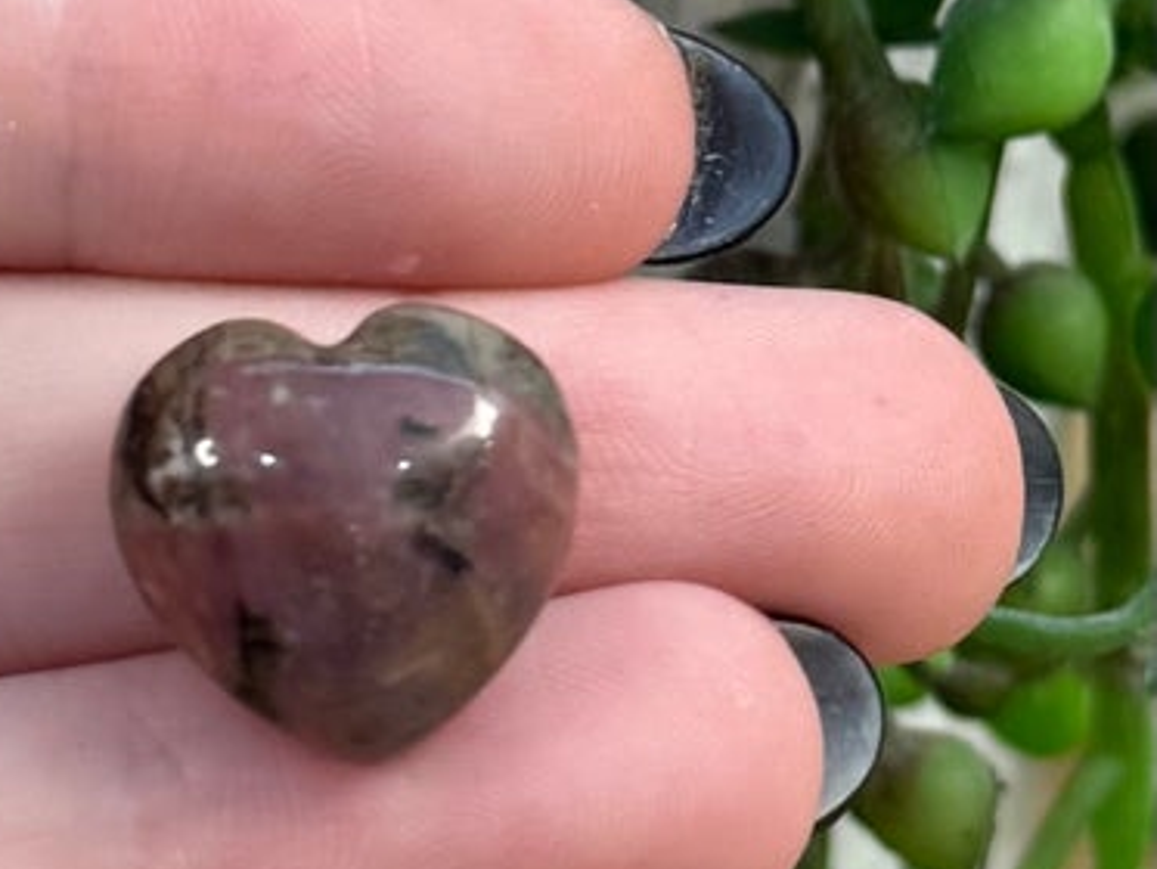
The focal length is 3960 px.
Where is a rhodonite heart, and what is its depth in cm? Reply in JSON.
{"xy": [348, 516], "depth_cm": 12.5}
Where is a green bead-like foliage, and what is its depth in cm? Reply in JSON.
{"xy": [1022, 54], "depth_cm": 14.3}
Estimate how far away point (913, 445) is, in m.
0.137
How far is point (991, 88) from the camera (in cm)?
14.3
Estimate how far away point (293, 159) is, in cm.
13.6
